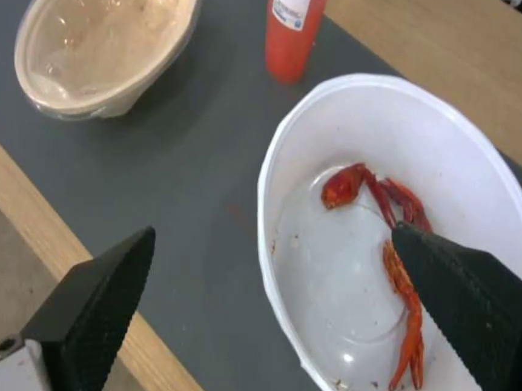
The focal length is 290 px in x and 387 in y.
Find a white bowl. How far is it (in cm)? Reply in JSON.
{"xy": [95, 43], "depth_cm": 33.6}
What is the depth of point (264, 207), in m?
0.227
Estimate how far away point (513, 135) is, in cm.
39.6
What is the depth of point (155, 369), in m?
0.264
